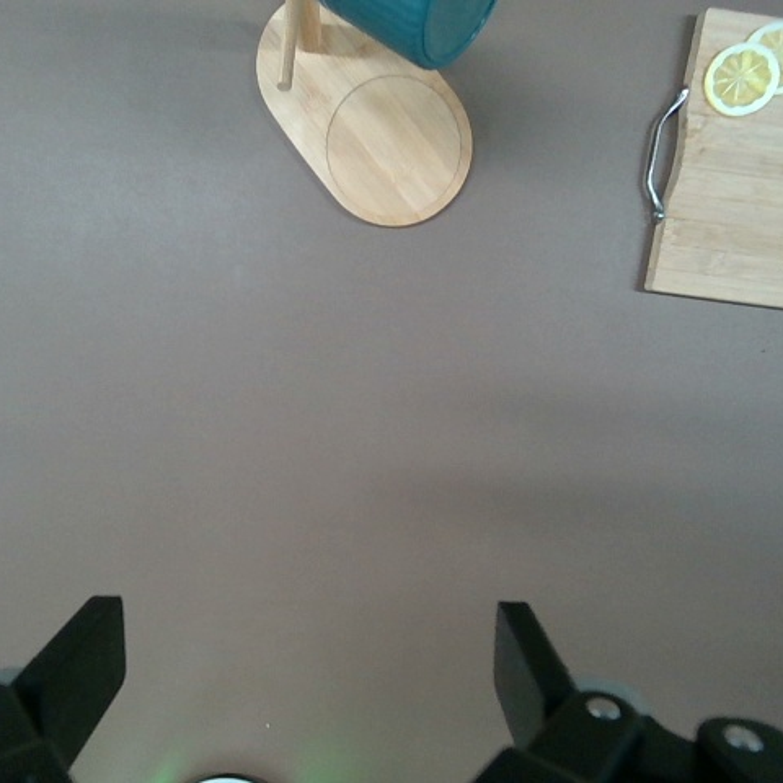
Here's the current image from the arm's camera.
How big is the sideways gap from the hand to the teal cup at x=428, y=31, and which way? In centimeters, please. Use signs: + is right. Answer: +4.9
Measured only along the gripper's pointing direction, how far away from the fingertips is the teal cup at x=428, y=31? In centimeters, please. Answer: 17.2
